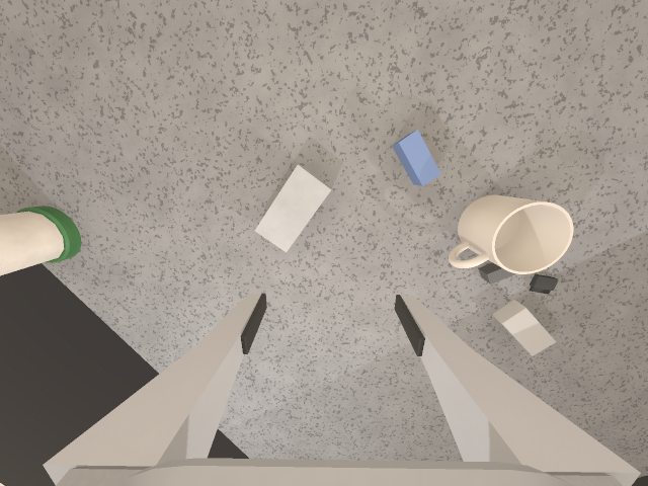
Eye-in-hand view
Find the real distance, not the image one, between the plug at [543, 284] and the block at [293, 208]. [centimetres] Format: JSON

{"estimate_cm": 38.9}

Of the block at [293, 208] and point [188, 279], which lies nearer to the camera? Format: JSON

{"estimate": "block at [293, 208]"}

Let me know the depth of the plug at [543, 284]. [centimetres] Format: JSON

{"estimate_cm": 34.2}

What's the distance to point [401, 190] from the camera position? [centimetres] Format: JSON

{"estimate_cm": 32.1}

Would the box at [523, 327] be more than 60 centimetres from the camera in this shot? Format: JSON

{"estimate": false}

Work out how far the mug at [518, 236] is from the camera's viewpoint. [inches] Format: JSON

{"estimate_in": 12.6}

